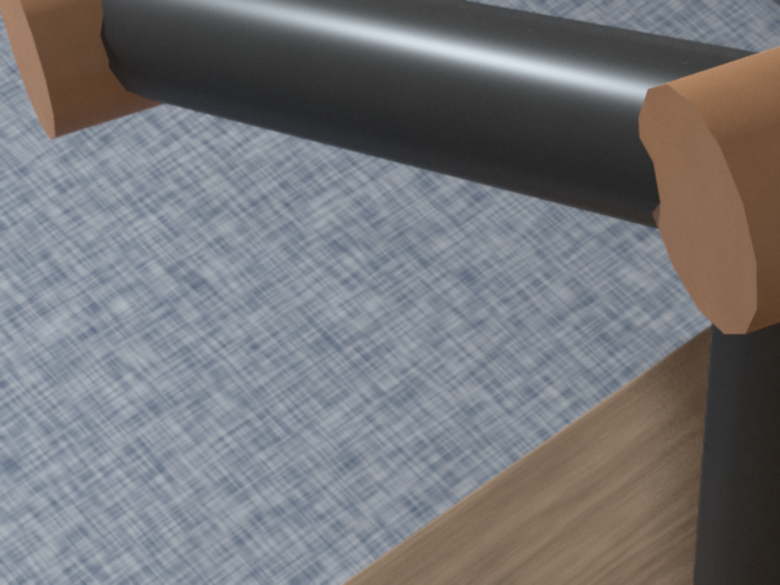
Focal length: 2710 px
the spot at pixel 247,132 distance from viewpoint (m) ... 2.4
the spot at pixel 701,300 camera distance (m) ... 0.8
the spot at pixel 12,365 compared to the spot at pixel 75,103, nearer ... spot at pixel 75,103
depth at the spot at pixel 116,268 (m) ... 2.3
